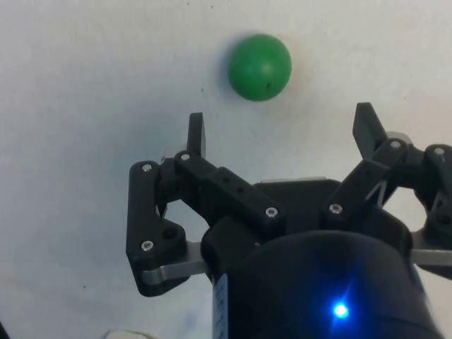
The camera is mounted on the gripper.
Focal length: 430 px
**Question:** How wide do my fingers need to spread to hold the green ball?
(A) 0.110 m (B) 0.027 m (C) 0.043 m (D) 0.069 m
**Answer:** C

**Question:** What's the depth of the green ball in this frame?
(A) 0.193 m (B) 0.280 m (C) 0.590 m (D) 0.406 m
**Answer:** B

